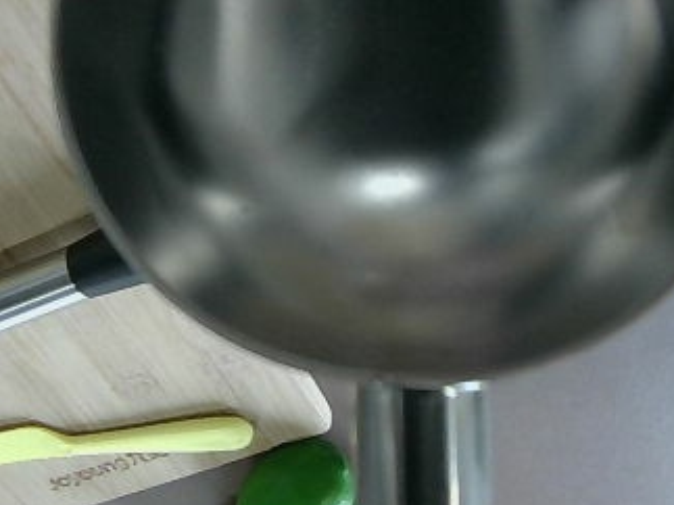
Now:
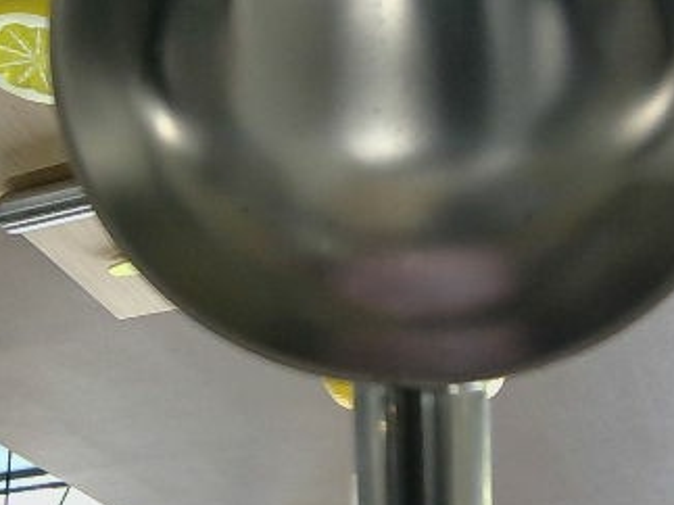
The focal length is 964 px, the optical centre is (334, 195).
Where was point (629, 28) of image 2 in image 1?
moved
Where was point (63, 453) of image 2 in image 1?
out of view
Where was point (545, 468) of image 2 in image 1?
out of view
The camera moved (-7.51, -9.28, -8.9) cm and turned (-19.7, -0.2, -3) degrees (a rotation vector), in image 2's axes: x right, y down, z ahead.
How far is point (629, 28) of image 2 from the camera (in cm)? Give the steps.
Same point in image 1: it moved, so can't triangulate
Depth by eye ≈ 7.7 cm
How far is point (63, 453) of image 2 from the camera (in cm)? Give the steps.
Same point in image 1: out of view, so can't triangulate
Depth by eye ≈ 89.7 cm
